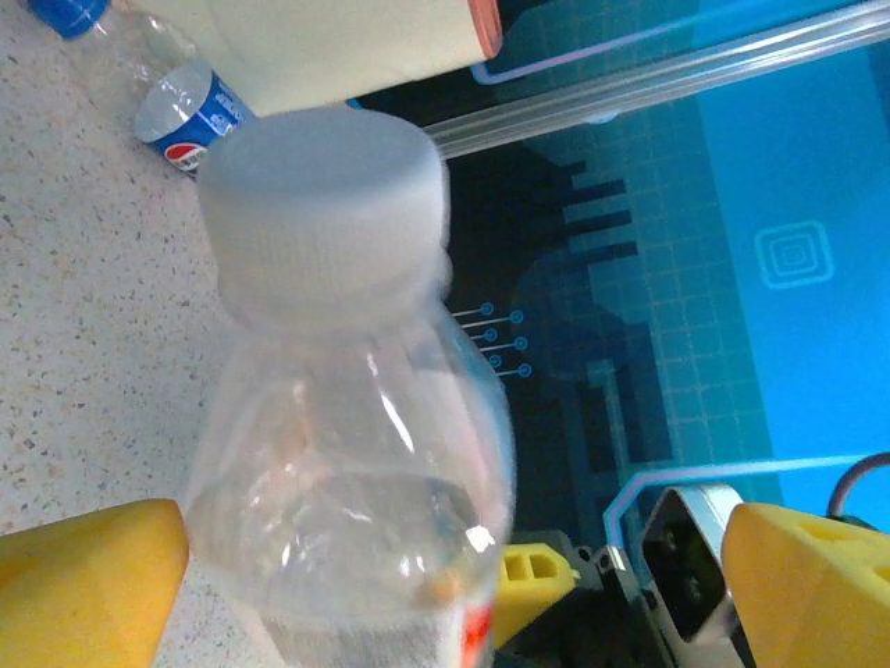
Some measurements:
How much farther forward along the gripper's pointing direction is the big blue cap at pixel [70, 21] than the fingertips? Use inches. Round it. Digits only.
9
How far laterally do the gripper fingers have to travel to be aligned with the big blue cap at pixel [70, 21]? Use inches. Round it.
left: 7
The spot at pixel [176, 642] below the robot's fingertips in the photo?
yes
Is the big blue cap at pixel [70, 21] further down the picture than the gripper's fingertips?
no
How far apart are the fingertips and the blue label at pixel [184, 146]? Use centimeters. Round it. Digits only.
29
